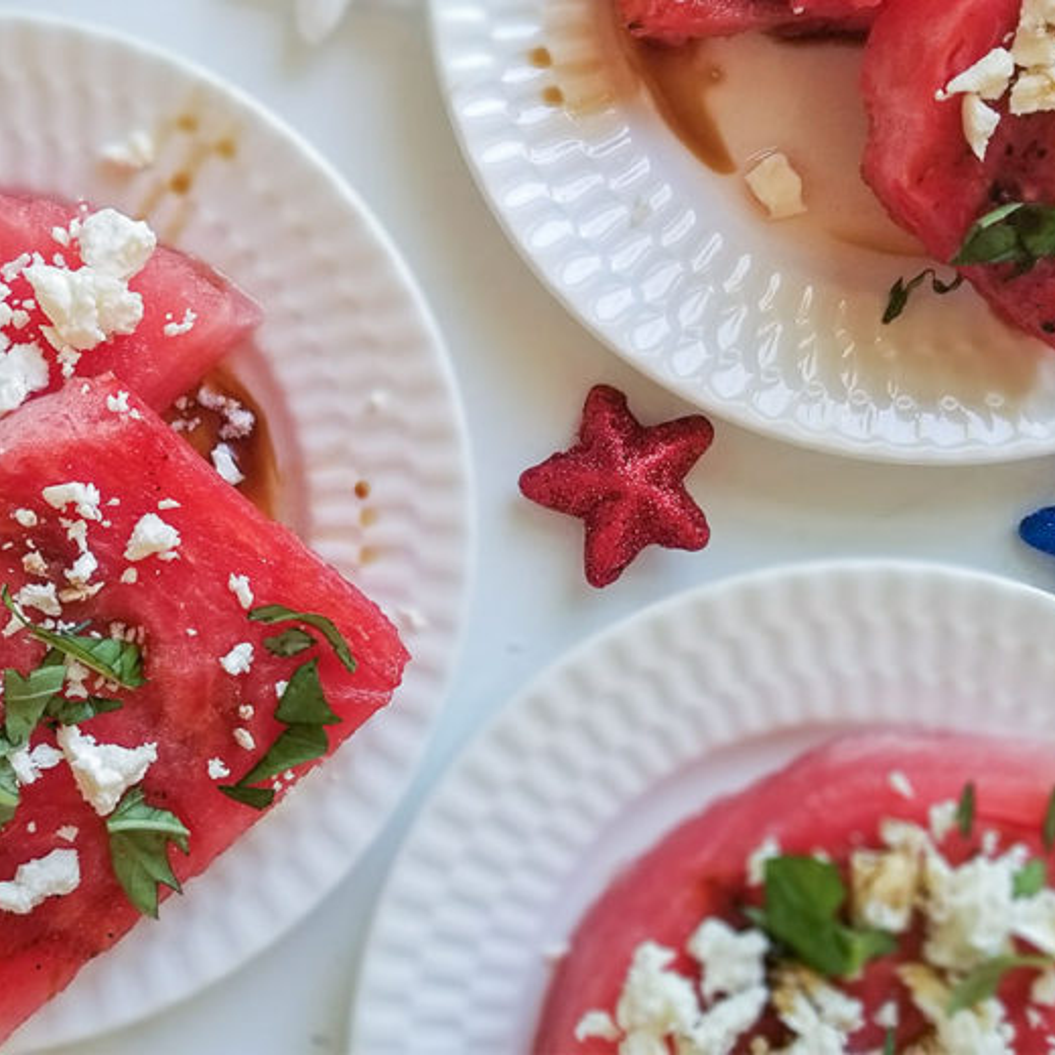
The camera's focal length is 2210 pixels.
Would the chopped basil located at (816, 918) be more than 320 mm from the camera in this shot? (yes/no)
Yes
Compute the norm of the vector from the chopped basil located at (816, 918) to the star-shaped ornament located at (623, 481). A rough figure will do.
95 mm
Estimate how far from the lens the star-shaped ornament located at (623, 481) is. A rough figure will do.
449 mm
What depth would a depth sensor at the camera report for the spot at pixel (134, 331)? A rough figure will do.
420 mm
